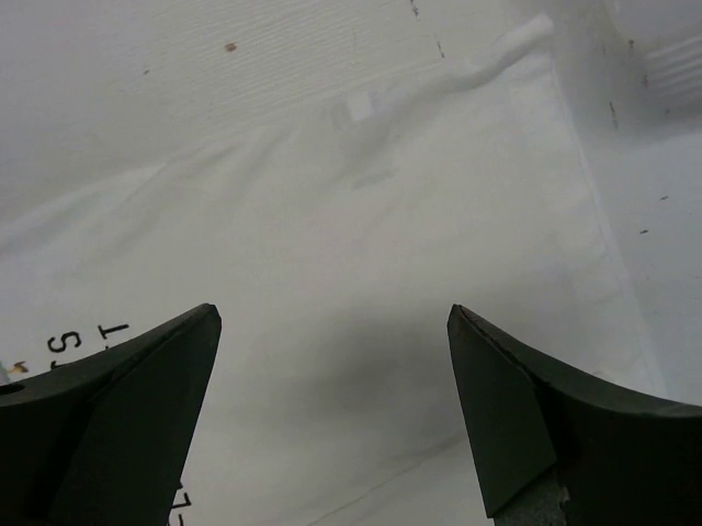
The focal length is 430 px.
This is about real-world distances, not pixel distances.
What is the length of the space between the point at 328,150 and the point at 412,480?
20.4 cm

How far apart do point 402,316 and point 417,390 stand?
1.78 inches

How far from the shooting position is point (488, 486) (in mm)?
109

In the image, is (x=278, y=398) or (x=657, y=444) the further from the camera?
(x=278, y=398)

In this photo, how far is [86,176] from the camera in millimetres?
269

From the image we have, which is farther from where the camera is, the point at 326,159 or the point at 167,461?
the point at 326,159

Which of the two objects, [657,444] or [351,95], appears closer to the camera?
[657,444]

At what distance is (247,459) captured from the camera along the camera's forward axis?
10.42 inches

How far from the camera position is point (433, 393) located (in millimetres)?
254

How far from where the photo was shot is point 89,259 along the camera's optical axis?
0.27 m

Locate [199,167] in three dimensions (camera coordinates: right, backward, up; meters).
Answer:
(-0.093, -0.263, 0.063)

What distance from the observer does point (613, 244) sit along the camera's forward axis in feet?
0.80

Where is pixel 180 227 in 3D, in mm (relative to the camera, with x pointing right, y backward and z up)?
(-106, -265, 26)

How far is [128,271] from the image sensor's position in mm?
268

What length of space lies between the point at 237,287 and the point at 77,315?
10.7 centimetres

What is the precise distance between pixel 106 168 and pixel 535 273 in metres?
0.27

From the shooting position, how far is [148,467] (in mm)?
100
